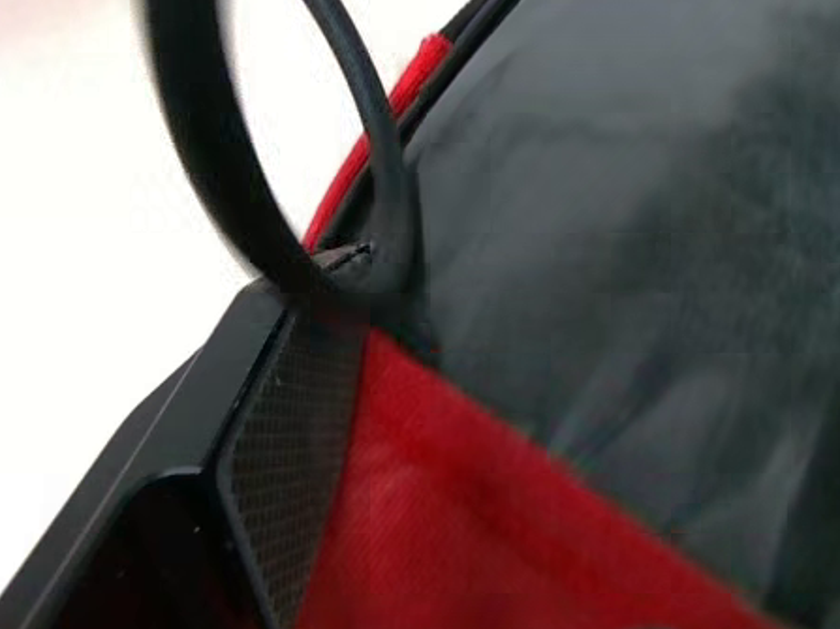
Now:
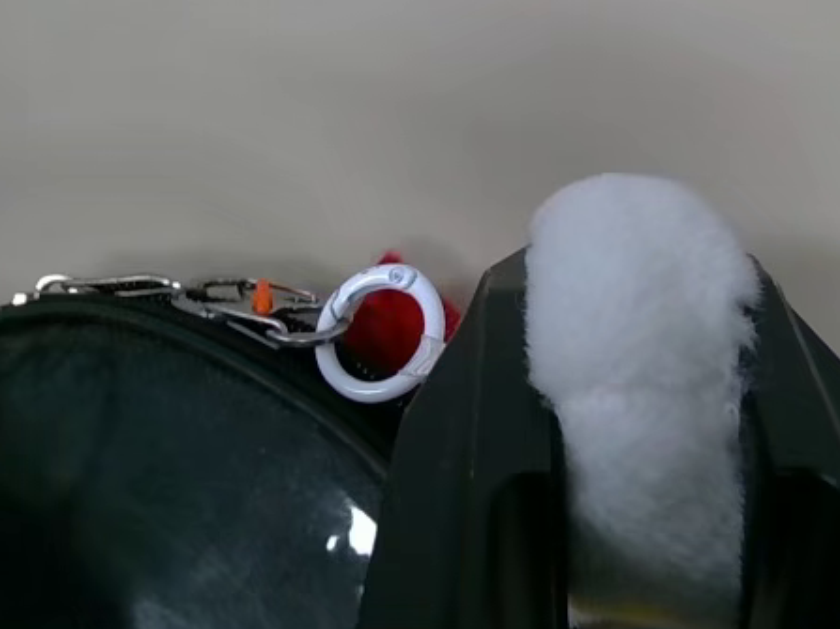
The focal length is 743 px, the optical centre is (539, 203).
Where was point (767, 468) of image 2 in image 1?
on the gripper
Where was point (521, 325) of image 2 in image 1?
on the gripper
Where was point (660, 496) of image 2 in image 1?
out of view
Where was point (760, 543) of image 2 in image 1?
on the gripper
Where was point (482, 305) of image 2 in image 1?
on the gripper
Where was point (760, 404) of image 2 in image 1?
on the gripper
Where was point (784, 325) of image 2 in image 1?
on the gripper
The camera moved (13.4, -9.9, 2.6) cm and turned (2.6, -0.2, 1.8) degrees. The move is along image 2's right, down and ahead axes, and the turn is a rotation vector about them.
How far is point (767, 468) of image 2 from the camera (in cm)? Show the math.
In image 1: it moves with the camera, so can't triangulate
Depth by eye: about 5.7 cm
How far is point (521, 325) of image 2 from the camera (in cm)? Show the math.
In image 1: it moves with the camera, so can't triangulate
Depth by eye: about 7.0 cm
